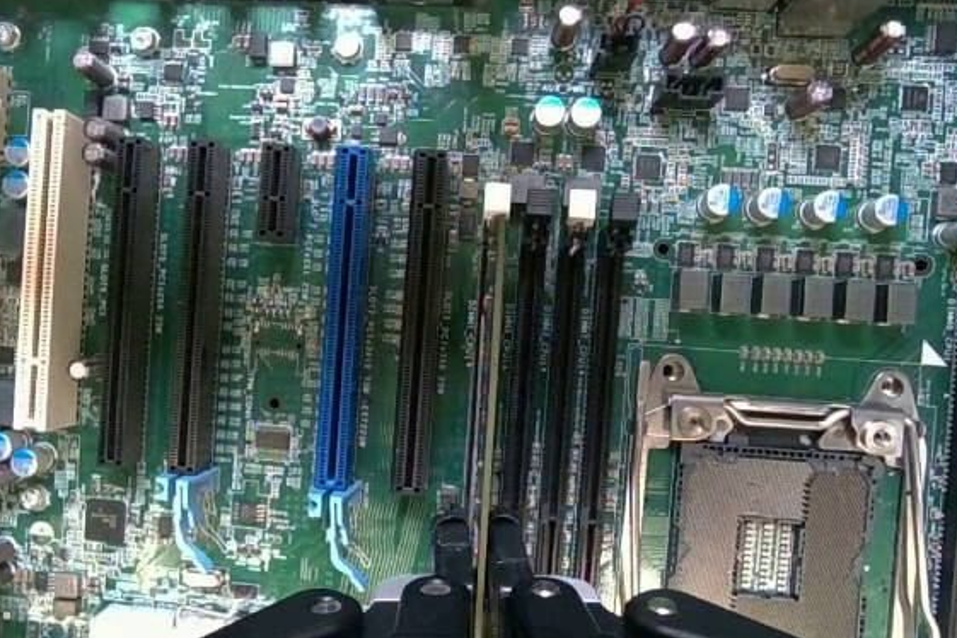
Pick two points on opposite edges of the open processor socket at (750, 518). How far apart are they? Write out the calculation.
Physical span ≈ 7.5 cm
Edge pixels: (624, 510), (923, 529)
Span in pixels = √((923 − 624)² + (529 − 510)²) = 300 px
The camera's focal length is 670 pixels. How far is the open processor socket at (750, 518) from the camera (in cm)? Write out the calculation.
Distance = focal length × physical span / span in pixels = 670 × 7.5 / 300 = 16.8 cm
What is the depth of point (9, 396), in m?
0.189
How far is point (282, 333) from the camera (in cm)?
18.6
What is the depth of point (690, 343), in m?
0.177
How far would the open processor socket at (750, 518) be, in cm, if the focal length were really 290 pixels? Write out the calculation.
Distance = focal length × physical span / span in pixels = 290 × 7.5 / 300 = 7.2 cm
